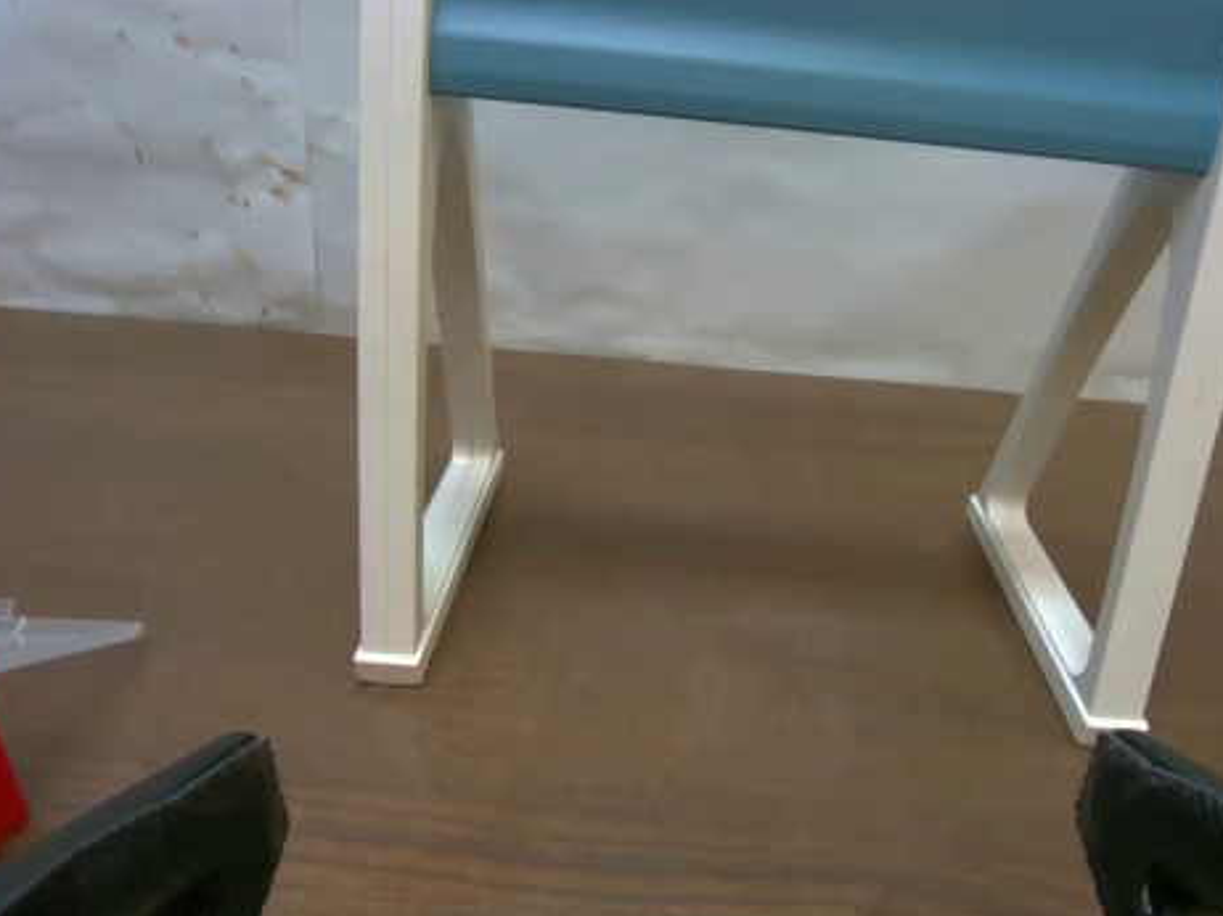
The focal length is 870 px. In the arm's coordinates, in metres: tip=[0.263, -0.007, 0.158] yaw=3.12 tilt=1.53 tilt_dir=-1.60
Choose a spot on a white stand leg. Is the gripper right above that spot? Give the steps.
White stand leg: at (416, 215)
Where the gripper would land: below the picture
Gap right in the picture: about -0.090 m
Gap up in the picture: about 0.217 m
Picture right, in the arm's axes = (cos(yaw), sin(yaw)) = (cos(3.12), sin(3.12)) = (-1.000, 0.022)
Picture up, in the arm's axes = (-sin(yaw), cos(yaw)) = (-0.022, -1.000)
Move = gap right * picture right + gap up * picture up = -0.090 * (-1.000, 0.022) + 0.217 * (-0.022, -1.000) = (0.085, -0.219) m
Target = tip + move = (0.263, -0.007) + (0.085, -0.219) = (0.348, -0.226) m
Length of the move = sqrt(0.085^2 + (-0.219)^2) = 0.235 m
Lined up (within 0.02 m)? 0.235 >= 0.02, so no
